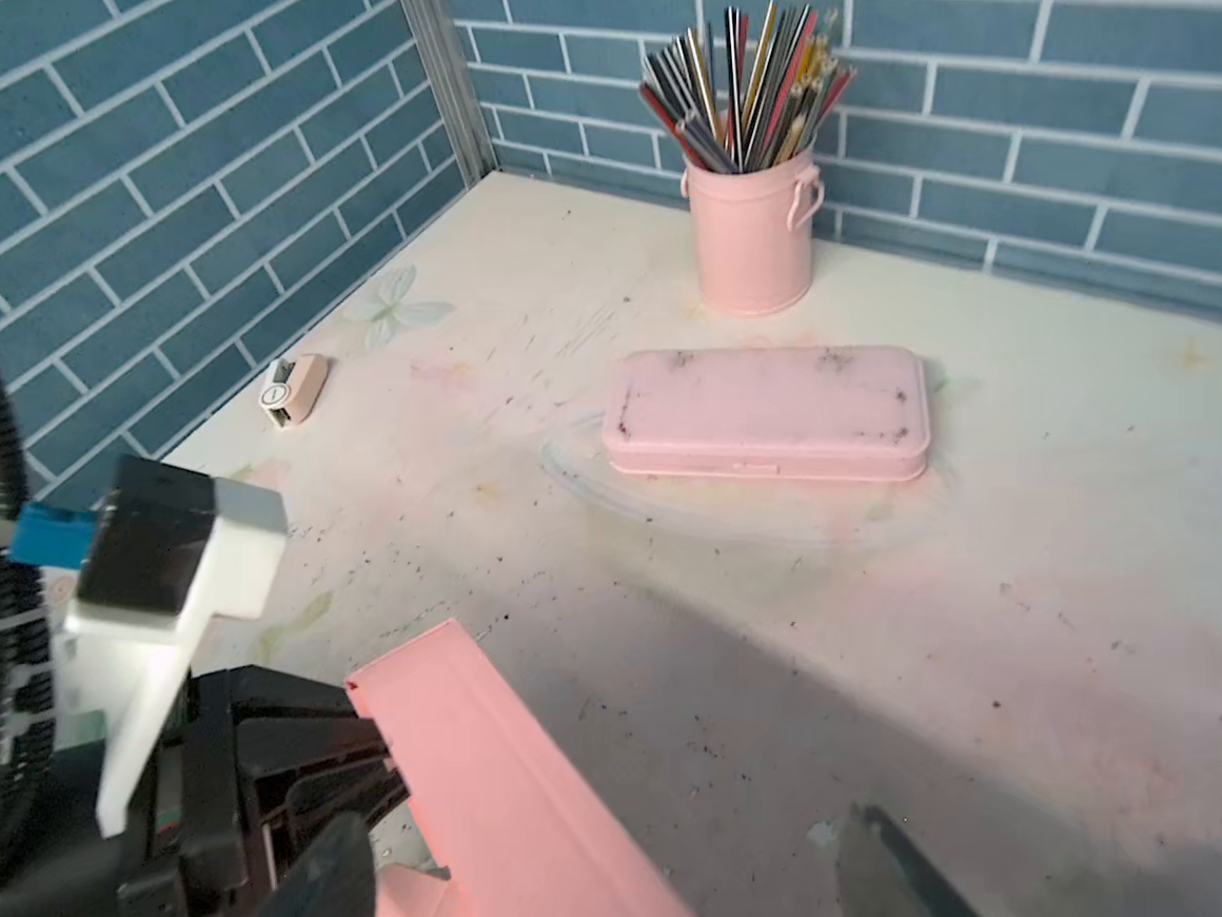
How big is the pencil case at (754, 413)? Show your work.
Real span ≈ 20.2 cm
Edges: (605, 413), (927, 413)
Span in the image = 927 − 605 = 322 px
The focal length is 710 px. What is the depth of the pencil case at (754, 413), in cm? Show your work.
Depth = focal length × real span ÷ span in the image = 710 × 20.2 ÷ 322 = 44.5 cm
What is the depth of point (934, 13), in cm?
48.3
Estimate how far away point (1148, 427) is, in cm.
43.3
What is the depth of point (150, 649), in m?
0.196
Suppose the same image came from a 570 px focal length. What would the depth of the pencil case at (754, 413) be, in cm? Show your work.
Depth = focal length × real span ÷ span in the image = 570 × 20.2 ÷ 322 = 35.8 cm
